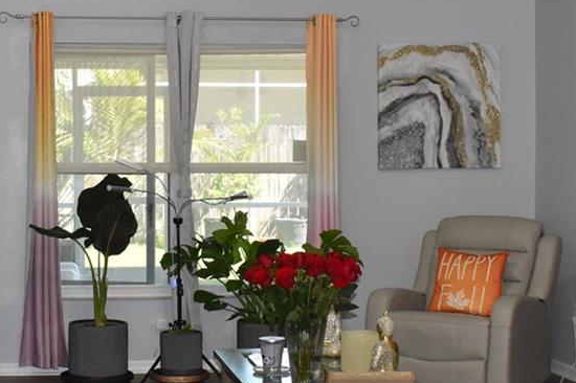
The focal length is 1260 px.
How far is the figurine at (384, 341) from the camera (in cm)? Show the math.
Edge pixels: (387, 310), (379, 372)
Physical span: about 24.9 cm
Span in pixels = sqrt((387 - 379)^2 + (372 - 310)^2) = 63 px
Depth = focal length * physical span / span in pixels = 1260 * 24.9 / 63 = 498.0 cm
